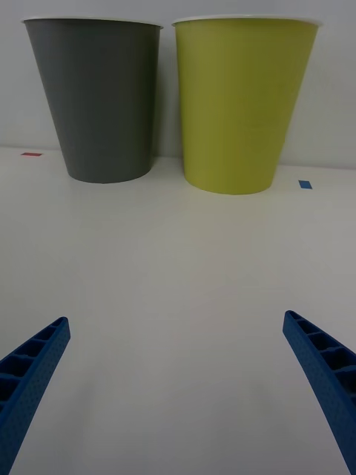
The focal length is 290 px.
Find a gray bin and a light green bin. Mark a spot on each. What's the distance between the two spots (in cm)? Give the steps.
Gray bin: pixel (100, 97), depth ≈ 41.8 cm
Light green bin: pixel (237, 105), depth ≈ 39.2 cm
Gap in the image plane ≈ 19.4 cm
Depth gap = 41.8 − 39.2 = 2.6 cm
Straight-line distance = √(gap in the image plane² + depth gap²) = √(19.4² + 2.6²) = 19.6 cm
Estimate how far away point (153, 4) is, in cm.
48.3
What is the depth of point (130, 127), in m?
0.464
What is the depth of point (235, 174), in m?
0.452
